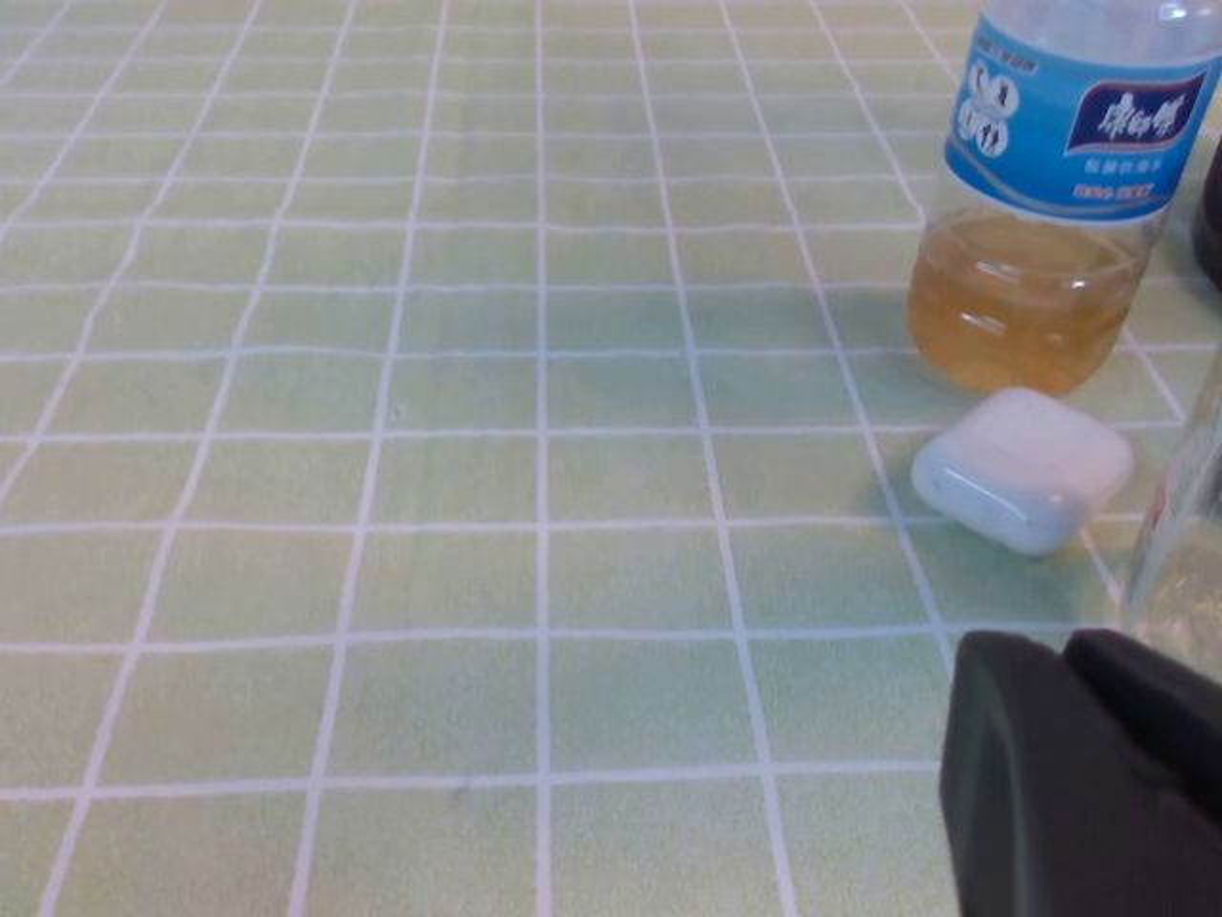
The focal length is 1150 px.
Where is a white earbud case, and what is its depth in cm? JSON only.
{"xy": [1026, 470], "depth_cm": 29.9}
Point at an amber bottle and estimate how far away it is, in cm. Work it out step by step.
Location: (1041, 213)
Endpoints: (943, 155), (1165, 212)
Apparent size = √((1165 − 943)² + (212 − 155)²) = 229 px
Real size ≈ 6.1 cm
Depth = focal length × real size ÷ apparent size = 1150 × 6.1 ÷ 229 = 30.6 cm
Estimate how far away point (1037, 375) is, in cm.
34.5
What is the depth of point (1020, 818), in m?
0.08
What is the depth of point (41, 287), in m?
0.39
